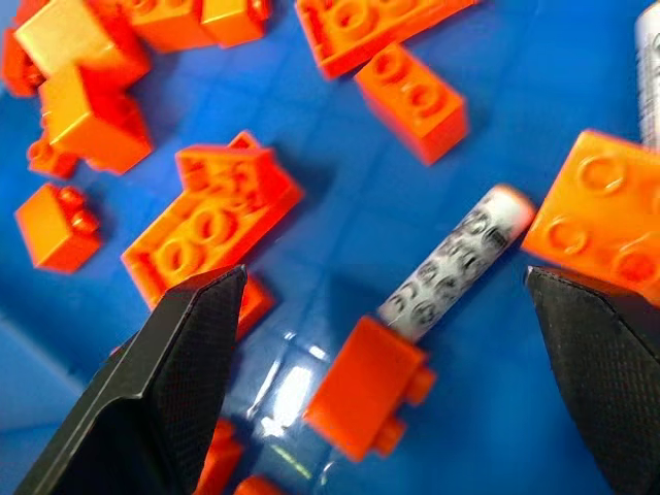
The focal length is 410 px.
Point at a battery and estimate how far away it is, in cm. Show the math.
Pixel: (455, 263)
Endpoints: (394, 330), (522, 194)
Apparent size = √((522 − 394)² + (330 − 194)²) = 187 px
Real size ≈ 5.0 cm
Depth = focal length × real size ÷ apparent size = 410 × 5.0 ÷ 187 = 11.0 cm
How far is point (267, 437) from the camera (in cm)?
12.1
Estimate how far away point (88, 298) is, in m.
0.156
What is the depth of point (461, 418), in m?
0.104
